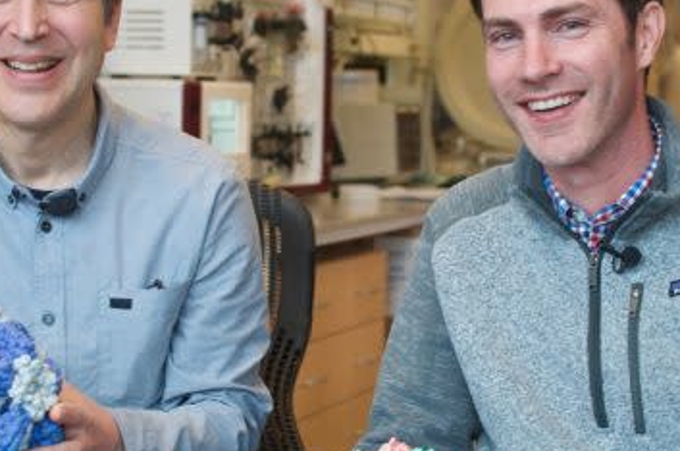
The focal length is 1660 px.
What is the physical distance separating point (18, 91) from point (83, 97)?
0.09 metres

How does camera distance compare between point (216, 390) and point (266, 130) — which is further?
point (266, 130)

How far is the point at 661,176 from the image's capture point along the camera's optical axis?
1816 millimetres

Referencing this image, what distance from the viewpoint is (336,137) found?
561 centimetres

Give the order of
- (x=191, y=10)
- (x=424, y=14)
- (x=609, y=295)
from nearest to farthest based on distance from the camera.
(x=609, y=295)
(x=191, y=10)
(x=424, y=14)

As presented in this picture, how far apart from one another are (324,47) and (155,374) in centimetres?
306

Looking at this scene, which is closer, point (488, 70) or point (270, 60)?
point (488, 70)

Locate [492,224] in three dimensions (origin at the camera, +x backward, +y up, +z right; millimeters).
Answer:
(-1872, 1, 171)

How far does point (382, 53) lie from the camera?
659 cm

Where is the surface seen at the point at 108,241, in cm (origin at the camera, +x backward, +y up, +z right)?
(-201, -2, -28)

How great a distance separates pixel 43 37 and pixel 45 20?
2 centimetres

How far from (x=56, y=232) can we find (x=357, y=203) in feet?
10.6

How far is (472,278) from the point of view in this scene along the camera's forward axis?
1851 mm

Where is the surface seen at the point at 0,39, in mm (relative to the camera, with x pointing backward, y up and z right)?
(-1980, 223, -406)

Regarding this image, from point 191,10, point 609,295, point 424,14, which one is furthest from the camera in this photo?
point 424,14

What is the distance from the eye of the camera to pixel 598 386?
1.74 meters

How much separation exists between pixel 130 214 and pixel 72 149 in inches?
4.4

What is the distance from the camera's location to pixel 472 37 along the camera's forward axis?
6.54 metres

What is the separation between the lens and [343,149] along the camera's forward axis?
19.8 feet

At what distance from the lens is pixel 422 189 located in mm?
5667

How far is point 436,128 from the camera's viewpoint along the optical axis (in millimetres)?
6700

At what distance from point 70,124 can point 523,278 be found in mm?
600
